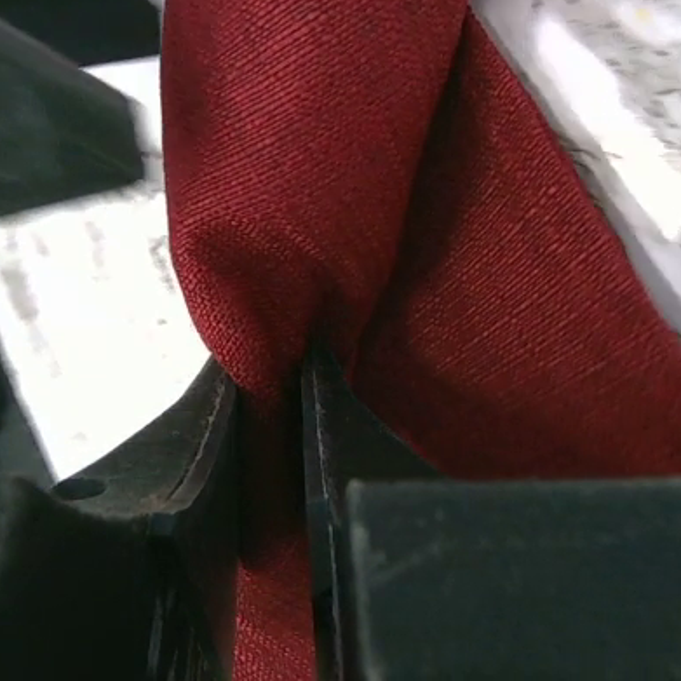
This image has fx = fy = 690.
distance left right from fingers to the dark red napkin at (377,194)? Answer in a sentence. With respect to the gripper tips, the lateral displacement of the dark red napkin at (377,194) is 0.018 m right.
At what distance from the camera does the dark red napkin at (377,194) appear? Answer in a sentence. The dark red napkin at (377,194) lies at roughly 0.115 m from the camera.
